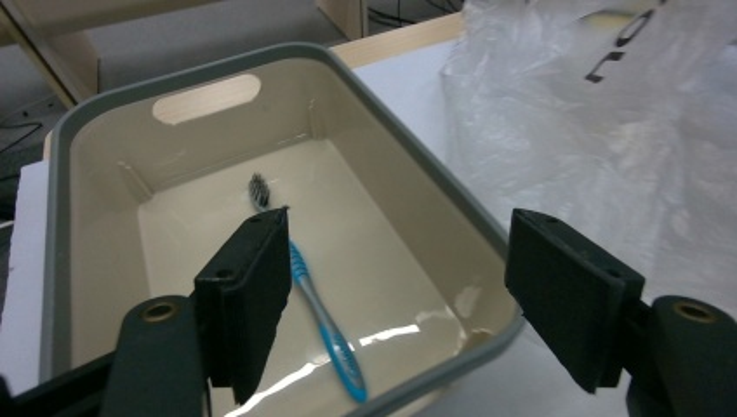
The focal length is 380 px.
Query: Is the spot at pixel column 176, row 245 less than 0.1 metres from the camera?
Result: no
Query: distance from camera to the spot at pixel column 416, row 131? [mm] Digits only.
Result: 361
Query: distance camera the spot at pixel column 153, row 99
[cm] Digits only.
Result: 27.6
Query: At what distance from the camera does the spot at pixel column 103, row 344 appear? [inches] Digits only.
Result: 7.1
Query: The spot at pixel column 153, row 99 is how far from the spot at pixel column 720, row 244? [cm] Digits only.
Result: 42.6
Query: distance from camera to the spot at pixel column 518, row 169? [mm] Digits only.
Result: 310
